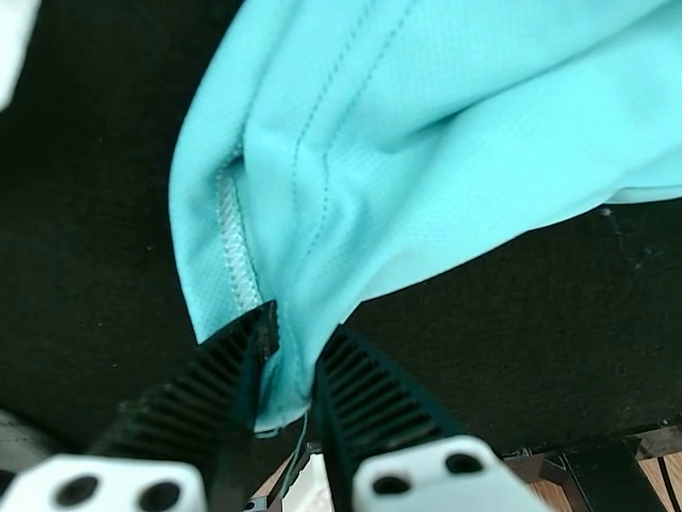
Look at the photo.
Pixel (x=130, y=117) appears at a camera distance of 0.129 m.
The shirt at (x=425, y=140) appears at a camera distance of 0.131 m.
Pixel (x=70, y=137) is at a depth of 0.131 m.
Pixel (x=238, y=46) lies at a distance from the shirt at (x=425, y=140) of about 0.053 m.
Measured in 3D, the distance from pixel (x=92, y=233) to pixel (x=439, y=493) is 0.123 m.
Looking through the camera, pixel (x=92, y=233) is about 0.148 m away.
